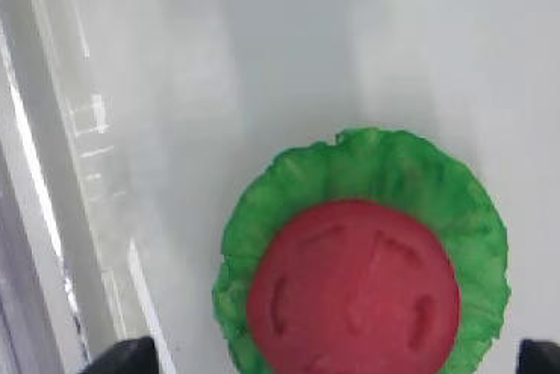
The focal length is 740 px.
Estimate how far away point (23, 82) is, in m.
0.266
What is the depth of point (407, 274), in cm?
28.3
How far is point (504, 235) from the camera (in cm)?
29.6
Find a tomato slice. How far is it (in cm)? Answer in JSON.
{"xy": [353, 302], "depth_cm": 28.4}
